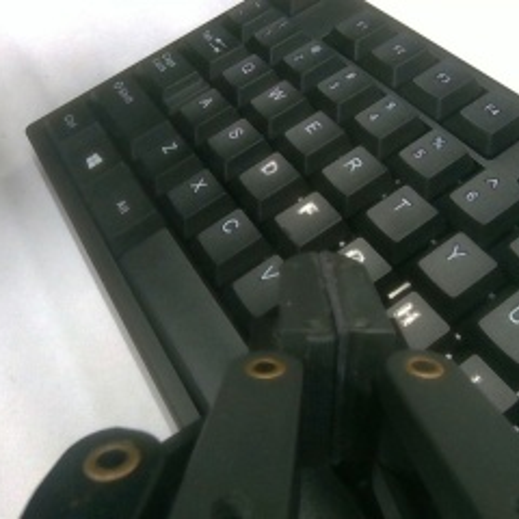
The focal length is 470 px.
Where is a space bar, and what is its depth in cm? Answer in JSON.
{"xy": [202, 340], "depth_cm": 11.2}
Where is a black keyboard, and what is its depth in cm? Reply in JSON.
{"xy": [301, 135], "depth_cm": 13.7}
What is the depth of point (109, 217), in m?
0.14
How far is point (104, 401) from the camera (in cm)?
12.7
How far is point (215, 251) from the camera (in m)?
0.12
